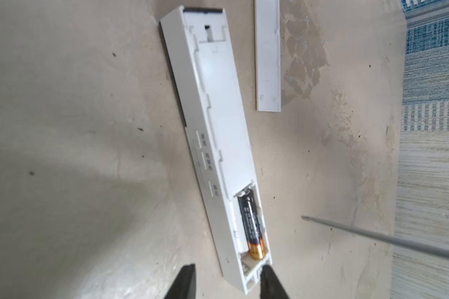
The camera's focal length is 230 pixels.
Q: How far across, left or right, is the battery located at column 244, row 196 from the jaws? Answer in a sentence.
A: Laterally, the battery lies away from the gripper tips by 1.2 cm right.
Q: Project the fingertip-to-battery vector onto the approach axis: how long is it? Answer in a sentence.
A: Ignoring sideways offset, the battery is ahead of the fingertips along the approach axis by 4.7 cm.
